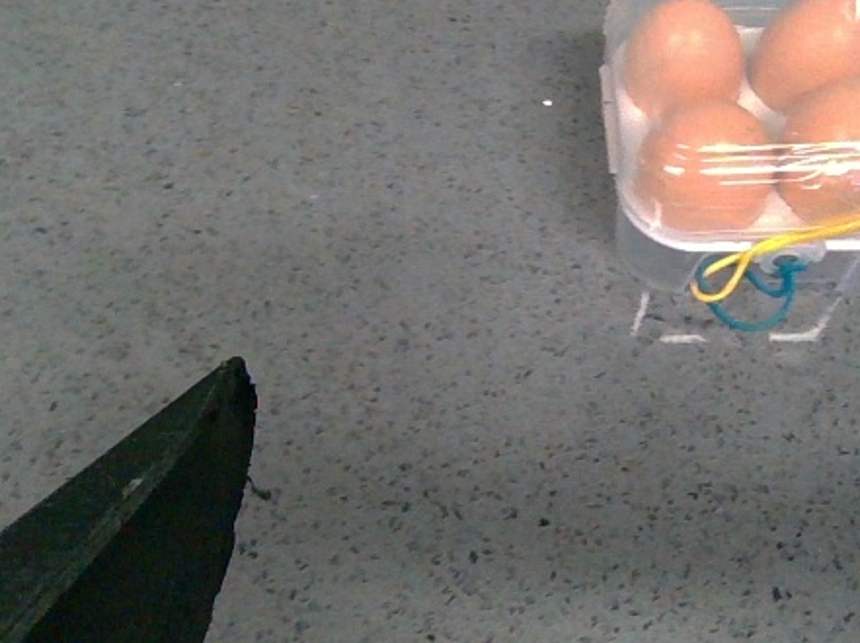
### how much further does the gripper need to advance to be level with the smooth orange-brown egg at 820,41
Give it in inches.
6.8

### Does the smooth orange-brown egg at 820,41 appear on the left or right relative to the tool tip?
right

